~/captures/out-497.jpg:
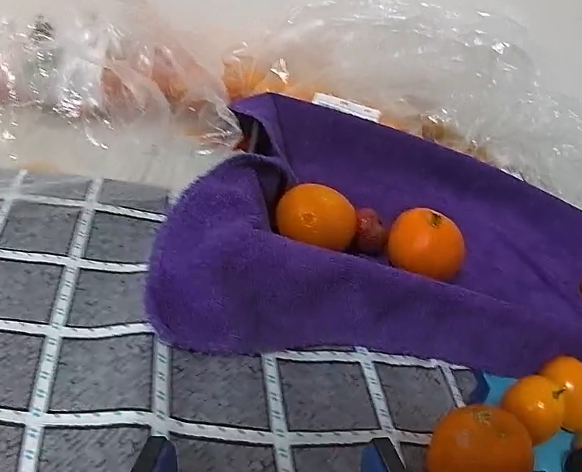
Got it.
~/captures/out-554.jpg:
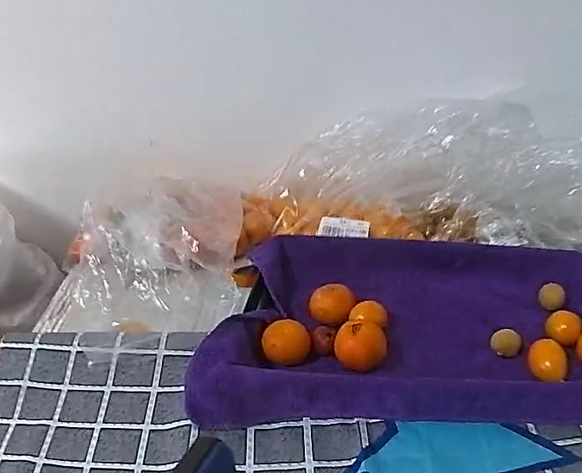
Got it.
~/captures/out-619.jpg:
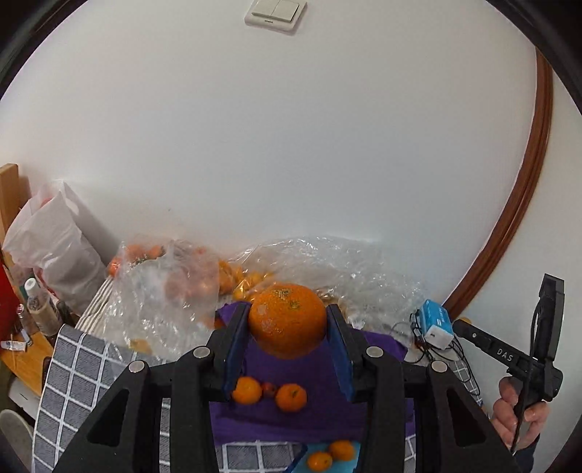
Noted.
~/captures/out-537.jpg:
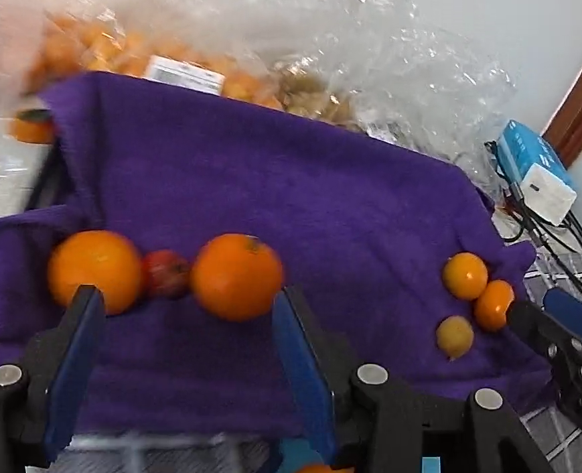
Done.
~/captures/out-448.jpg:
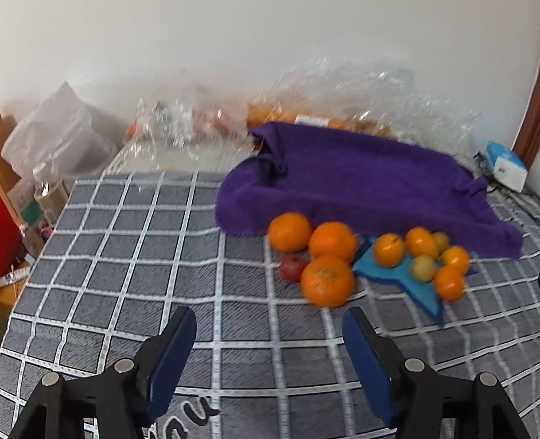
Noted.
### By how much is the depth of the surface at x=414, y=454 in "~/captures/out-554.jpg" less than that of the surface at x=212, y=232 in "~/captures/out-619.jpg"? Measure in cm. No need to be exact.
8 cm

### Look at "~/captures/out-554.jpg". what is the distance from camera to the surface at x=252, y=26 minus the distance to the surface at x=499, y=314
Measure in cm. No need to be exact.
About 12 cm

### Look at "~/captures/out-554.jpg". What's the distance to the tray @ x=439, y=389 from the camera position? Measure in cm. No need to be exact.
About 36 cm

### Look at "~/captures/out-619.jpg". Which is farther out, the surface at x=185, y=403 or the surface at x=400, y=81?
The surface at x=400, y=81

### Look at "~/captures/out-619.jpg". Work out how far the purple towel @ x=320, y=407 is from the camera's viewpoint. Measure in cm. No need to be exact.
About 27 cm

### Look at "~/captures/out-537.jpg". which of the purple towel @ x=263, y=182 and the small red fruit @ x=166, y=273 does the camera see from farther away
The purple towel

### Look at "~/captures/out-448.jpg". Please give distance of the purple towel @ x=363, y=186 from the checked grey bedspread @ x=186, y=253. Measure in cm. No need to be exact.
About 24 cm

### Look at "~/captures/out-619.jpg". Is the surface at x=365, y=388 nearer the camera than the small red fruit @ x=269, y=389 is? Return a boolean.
True

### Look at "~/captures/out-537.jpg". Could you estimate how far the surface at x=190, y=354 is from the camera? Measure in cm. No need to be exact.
About 18 cm

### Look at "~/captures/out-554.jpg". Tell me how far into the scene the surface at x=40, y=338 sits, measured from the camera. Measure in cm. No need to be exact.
About 46 cm

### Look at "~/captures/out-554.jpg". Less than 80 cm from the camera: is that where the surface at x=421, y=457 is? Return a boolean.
True

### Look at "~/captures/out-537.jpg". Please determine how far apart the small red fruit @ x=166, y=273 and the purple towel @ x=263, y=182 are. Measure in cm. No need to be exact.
About 12 cm

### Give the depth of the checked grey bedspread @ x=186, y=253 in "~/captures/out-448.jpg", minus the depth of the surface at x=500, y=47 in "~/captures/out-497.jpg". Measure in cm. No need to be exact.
-20 cm

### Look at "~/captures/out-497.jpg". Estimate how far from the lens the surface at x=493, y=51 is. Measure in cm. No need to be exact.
About 44 cm

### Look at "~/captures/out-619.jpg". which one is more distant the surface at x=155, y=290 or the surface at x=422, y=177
The surface at x=422, y=177

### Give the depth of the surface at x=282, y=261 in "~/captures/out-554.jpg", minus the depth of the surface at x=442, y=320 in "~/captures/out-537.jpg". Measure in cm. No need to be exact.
27 cm

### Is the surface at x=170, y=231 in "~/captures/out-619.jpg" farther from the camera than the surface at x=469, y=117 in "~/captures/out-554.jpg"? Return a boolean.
False

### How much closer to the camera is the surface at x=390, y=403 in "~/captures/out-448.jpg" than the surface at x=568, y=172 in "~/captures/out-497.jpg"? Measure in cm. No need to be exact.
41 cm

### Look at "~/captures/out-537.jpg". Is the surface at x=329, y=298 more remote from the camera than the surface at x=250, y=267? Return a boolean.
True

